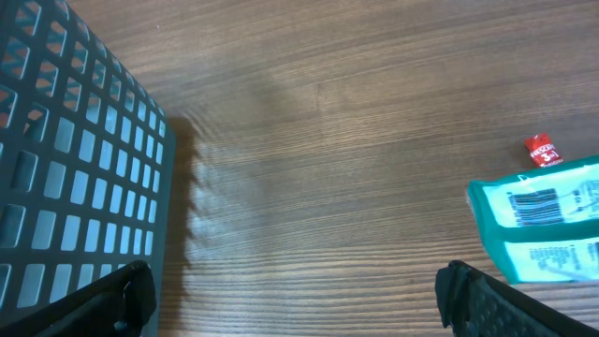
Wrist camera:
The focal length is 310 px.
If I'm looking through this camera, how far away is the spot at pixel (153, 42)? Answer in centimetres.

50.4

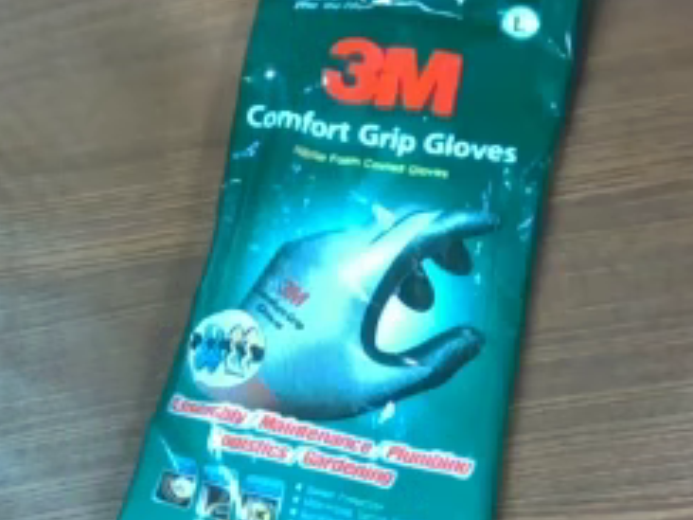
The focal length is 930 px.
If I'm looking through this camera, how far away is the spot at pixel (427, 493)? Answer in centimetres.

33.8

